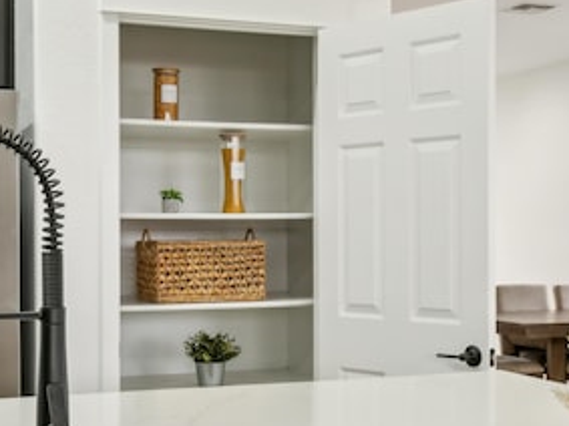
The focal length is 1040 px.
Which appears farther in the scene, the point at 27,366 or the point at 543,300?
the point at 543,300

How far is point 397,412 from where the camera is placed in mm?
1906

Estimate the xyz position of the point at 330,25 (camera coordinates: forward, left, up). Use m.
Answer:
(3.68, -0.17, 0.67)

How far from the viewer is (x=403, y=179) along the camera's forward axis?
11.3 feet

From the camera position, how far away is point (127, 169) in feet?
13.2

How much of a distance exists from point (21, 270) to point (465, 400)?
6.31ft

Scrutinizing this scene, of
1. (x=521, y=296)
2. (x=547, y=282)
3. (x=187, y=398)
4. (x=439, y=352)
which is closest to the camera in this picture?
(x=187, y=398)

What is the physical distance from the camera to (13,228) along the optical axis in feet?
10.8

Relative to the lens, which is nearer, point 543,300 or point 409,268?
point 409,268

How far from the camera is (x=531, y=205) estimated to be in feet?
32.7

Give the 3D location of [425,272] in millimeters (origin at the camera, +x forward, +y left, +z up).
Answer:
(3379, -459, -193)

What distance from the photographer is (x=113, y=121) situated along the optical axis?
3.44 m

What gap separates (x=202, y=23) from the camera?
11.8ft

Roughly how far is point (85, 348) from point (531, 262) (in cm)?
722

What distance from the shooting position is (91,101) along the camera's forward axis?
340 cm

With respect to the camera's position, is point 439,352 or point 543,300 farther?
point 543,300

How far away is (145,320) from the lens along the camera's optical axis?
3963 millimetres

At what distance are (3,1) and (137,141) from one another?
0.75m

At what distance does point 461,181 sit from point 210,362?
3.85 feet

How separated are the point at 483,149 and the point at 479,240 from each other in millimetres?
281

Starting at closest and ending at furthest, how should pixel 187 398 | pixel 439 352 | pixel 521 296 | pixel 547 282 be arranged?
pixel 187 398 < pixel 439 352 < pixel 521 296 < pixel 547 282

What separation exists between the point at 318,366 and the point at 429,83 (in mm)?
1088

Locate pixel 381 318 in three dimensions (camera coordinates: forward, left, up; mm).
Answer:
(3506, -326, -356)
